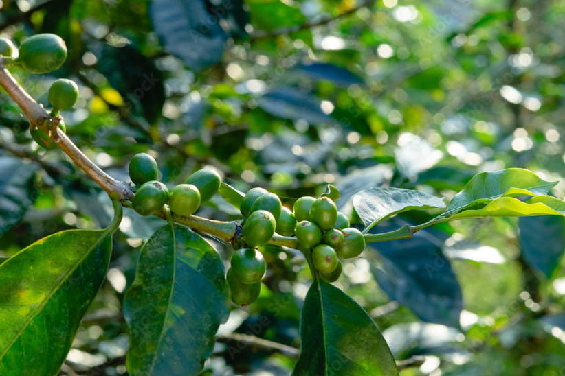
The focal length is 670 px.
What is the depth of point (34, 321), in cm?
19.9
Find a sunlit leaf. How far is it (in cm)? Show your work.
Pixel: (390, 204)
Edges: (355, 208), (442, 197)
Apparent span = √((442 − 355)² + (208 − 197)²) = 88 px
Actual span ≈ 2.9 cm
Depth = focal length × actual span / apparent span = 670 × 2.9 / 88 = 22.1 cm
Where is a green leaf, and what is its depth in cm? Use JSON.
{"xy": [172, 311], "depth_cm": 20.0}
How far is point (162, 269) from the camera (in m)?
0.20
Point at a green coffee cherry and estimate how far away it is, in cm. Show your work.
Pixel: (42, 53)
Edges: (18, 57), (66, 49)
Apparent span = √((66 − 18)² + (57 − 49)²) = 49 px
Actual span ≈ 1.6 cm
Depth = focal length × actual span / apparent span = 670 × 1.6 / 49 = 21.9 cm
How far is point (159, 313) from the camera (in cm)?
19.8
